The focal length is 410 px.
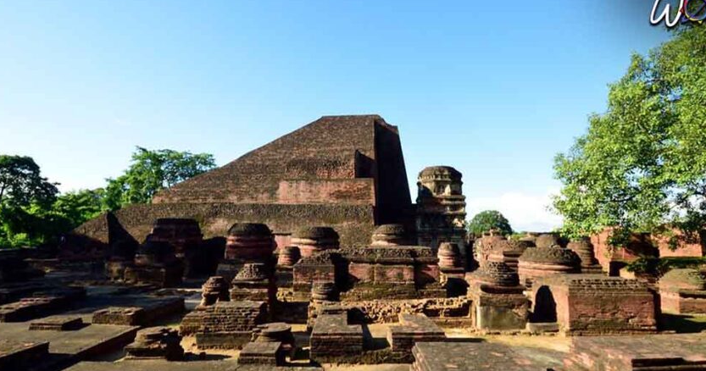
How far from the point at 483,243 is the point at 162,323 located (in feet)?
41.2

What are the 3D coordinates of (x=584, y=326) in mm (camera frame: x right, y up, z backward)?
(3977, -2426, -6892)

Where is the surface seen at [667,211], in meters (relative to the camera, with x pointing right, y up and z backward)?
(7.98, -0.66, -10.22)

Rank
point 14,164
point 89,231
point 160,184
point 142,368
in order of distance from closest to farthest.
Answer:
point 142,368 < point 89,231 < point 14,164 < point 160,184

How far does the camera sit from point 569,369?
4.57 meters

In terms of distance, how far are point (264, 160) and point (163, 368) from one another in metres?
25.1

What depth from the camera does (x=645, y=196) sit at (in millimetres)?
10175

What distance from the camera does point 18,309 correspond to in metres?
7.67

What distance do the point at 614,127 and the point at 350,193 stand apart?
1334 centimetres

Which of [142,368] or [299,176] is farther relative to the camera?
[299,176]

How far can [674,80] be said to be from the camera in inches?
459

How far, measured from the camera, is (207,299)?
26.0 feet

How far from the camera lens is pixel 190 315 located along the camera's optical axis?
7.04m

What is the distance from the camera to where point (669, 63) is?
1243 centimetres

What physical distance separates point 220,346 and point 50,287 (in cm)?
737

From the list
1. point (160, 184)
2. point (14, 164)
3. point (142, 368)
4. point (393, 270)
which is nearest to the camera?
point (142, 368)

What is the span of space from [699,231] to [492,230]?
35.2ft

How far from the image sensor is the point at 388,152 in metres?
33.9

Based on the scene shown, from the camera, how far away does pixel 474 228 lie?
61.9 metres

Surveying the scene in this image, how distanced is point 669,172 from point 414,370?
896 cm

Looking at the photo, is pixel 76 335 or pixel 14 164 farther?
pixel 14 164

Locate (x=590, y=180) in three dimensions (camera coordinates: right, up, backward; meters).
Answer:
(6.74, 0.13, -11.47)

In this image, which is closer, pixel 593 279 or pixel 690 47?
pixel 593 279
